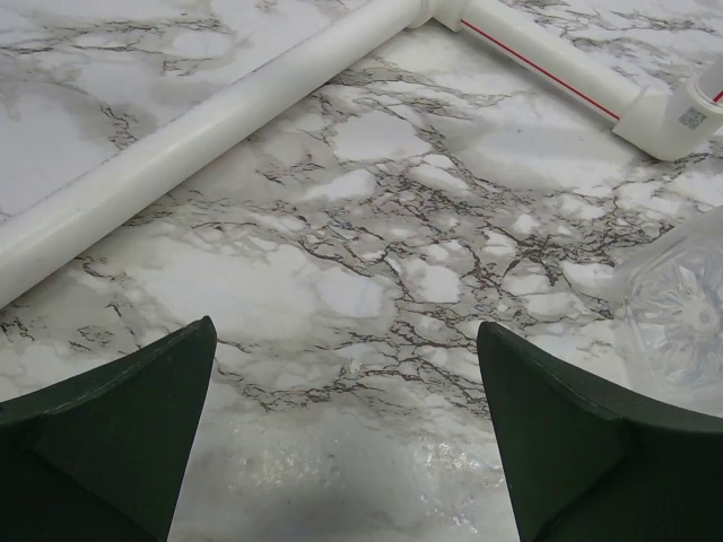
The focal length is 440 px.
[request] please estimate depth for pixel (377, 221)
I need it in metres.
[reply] 0.232 m
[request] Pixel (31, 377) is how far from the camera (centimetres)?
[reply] 17.0 cm
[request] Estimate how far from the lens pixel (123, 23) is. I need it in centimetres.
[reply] 27.0 cm
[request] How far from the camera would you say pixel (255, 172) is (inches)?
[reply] 9.2 in
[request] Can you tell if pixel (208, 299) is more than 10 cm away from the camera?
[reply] yes
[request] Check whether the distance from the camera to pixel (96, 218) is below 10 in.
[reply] yes
